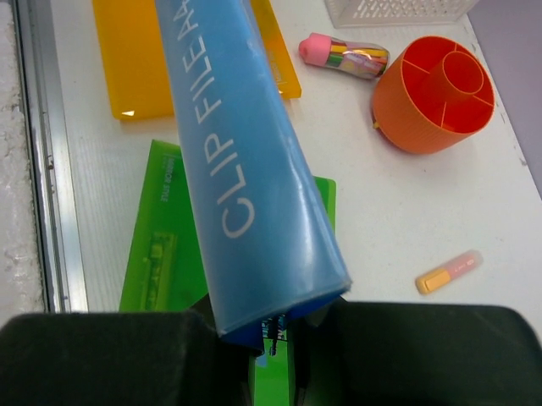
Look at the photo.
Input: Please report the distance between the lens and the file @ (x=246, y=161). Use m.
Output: approximately 0.080 m
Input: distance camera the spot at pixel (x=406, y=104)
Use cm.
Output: approximately 42.2 cm
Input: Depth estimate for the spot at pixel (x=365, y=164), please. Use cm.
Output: approximately 48.3 cm
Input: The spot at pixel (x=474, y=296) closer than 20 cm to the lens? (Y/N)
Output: N
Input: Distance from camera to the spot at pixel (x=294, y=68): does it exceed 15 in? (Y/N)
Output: Y
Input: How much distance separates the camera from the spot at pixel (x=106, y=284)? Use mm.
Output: approximately 359 mm
